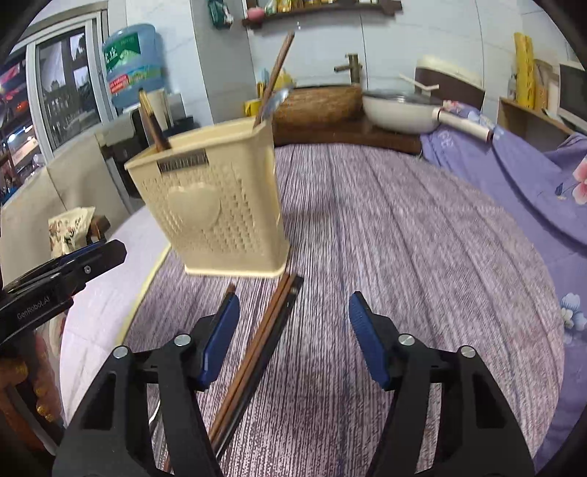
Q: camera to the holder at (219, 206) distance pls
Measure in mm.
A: Roughly 186 millimeters from the viewpoint.
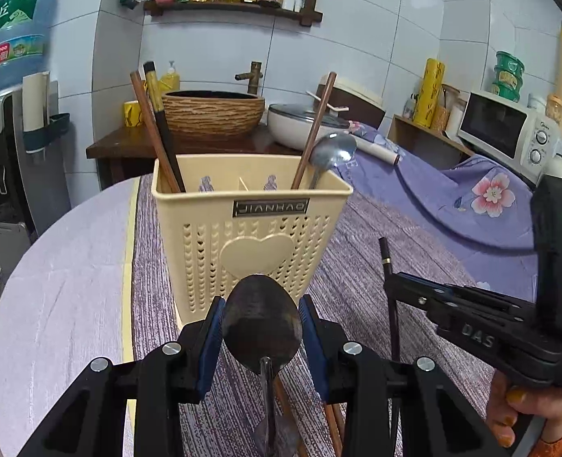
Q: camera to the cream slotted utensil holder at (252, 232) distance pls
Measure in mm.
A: Roughly 168 millimeters from the viewpoint.
